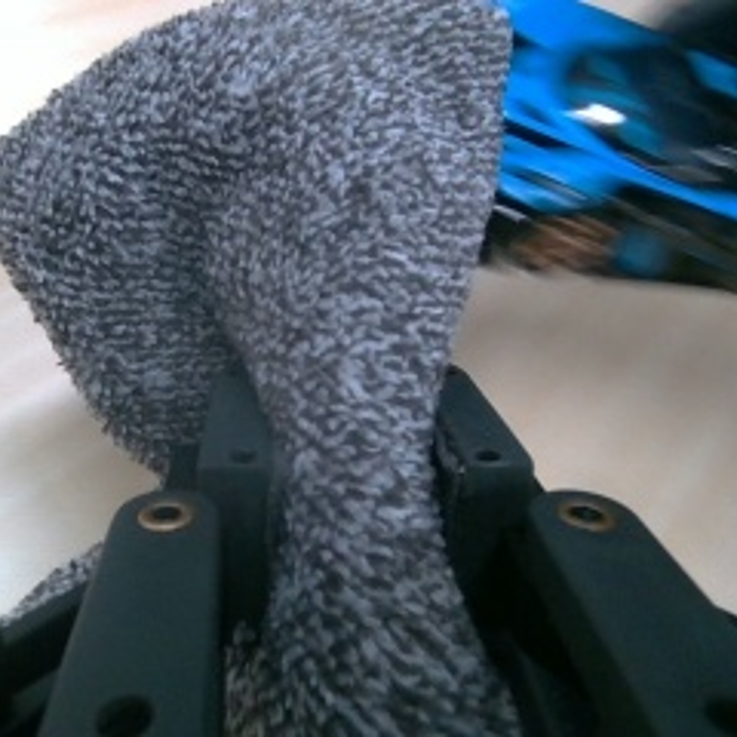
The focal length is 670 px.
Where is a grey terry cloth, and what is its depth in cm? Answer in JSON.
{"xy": [231, 201], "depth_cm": 9.2}
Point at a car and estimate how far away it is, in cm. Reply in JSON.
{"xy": [707, 170], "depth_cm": 13.9}
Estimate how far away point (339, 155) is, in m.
0.086
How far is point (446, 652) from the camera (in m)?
0.061
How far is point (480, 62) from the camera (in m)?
0.093
